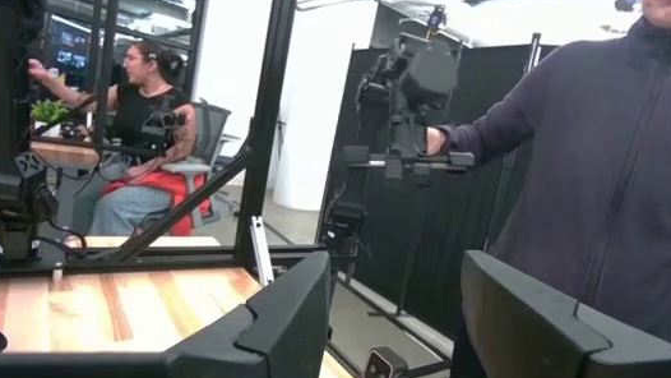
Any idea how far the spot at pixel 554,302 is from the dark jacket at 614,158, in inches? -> 24.1 in.
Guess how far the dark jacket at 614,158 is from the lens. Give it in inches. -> 22.2 in.
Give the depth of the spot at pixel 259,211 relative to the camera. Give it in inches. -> 32.3 in.
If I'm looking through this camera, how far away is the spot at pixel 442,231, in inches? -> 89.1 in.
